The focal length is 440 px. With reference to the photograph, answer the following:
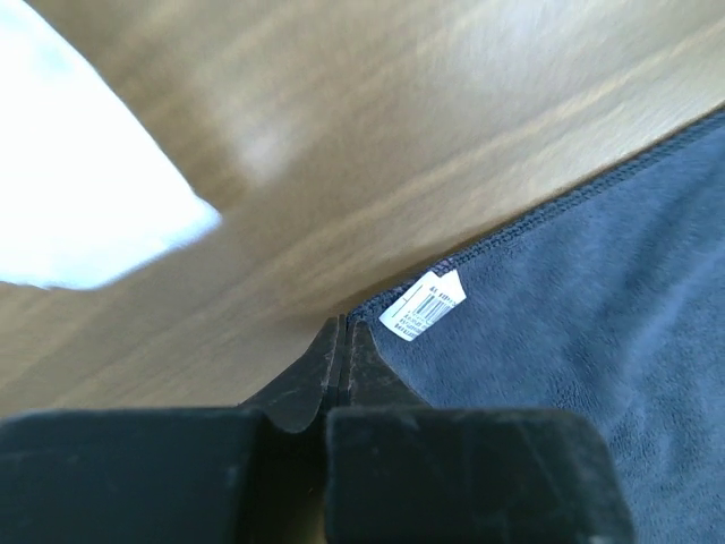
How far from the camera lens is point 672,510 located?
0.200 meters

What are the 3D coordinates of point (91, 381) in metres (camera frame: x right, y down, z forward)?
(-0.103, 0.038, 0.164)

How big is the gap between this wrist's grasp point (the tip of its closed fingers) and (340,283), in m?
0.018

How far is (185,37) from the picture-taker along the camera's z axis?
131mm

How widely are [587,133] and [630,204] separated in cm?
3.1

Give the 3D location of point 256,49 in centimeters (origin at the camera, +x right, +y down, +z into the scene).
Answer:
(-3.3, -7.0, 13.4)

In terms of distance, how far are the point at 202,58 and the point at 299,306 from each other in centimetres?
8.6

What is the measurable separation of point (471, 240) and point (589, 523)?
13.5 centimetres

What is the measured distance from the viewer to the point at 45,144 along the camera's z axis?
102 millimetres

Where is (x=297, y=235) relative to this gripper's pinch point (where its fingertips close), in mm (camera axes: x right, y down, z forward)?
(-18, -31, 3)

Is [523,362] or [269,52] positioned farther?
[523,362]

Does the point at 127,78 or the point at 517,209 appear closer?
the point at 127,78

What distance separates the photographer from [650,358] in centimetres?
17.6

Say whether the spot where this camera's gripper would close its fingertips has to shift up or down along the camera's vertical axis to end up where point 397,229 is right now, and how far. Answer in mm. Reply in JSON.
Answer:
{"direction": "up", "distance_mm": 33}

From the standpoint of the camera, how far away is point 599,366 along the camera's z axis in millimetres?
174

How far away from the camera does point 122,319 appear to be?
6.21 inches

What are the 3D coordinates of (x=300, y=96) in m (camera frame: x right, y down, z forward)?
(-0.020, -0.057, 0.139)

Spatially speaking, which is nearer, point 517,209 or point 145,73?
point 145,73

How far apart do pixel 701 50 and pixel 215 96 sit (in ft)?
0.517

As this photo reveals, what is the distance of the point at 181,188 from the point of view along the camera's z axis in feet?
0.359

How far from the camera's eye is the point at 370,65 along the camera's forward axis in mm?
138

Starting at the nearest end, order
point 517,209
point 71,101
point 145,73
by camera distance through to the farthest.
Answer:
point 71,101
point 145,73
point 517,209

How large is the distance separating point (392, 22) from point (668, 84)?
0.311ft

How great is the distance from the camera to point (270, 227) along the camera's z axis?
0.151 m

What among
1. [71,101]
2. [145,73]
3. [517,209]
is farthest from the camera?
[517,209]

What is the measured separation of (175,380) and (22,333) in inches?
2.16

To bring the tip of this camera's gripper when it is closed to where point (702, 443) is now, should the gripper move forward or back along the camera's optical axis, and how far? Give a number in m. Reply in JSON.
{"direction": "forward", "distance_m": 0.040}
